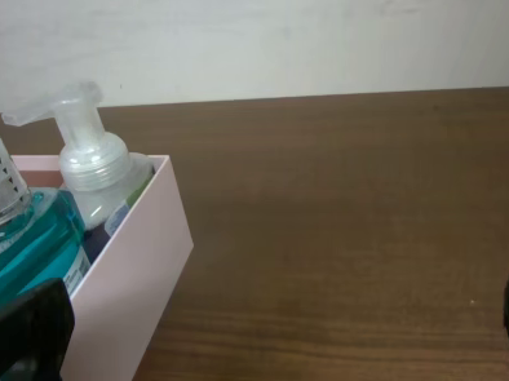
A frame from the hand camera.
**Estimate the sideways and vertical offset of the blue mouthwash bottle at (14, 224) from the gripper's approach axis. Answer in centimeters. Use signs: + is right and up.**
[-11.4, -3.7]

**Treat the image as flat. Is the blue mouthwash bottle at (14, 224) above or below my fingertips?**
above

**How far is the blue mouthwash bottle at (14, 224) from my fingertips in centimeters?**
14.5

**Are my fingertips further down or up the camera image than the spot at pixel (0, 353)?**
up

